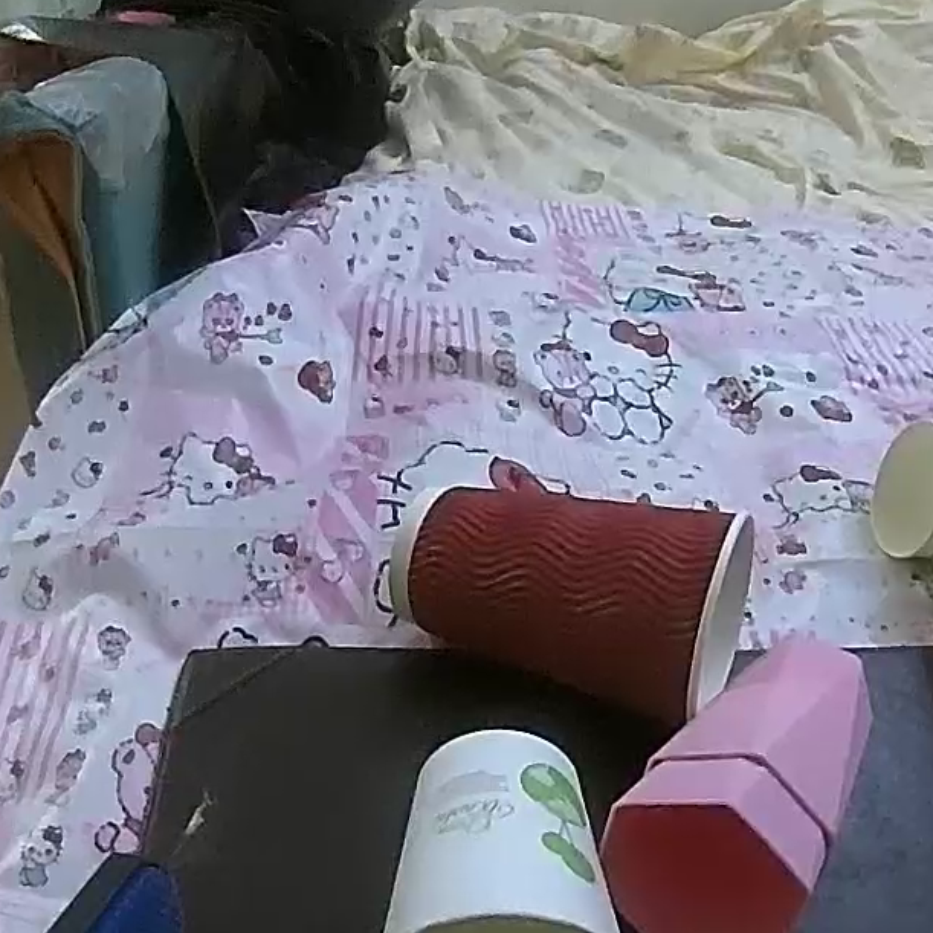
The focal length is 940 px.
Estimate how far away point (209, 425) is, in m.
0.470
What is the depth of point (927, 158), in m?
1.179
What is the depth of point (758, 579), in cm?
45.5
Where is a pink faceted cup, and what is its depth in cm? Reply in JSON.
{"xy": [750, 825], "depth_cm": 24.3}
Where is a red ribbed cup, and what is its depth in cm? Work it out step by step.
Position in the image: (574, 619)
Edge pixels: (547, 679), (584, 497)
Apparent span = sqrt((584 - 547)^2 + (679 - 497)^2) = 186 px
Real span ≈ 6.8 cm
Distance from the camera = focal length * real span / apparent span = 940 * 6.8 / 186 = 34.4 cm
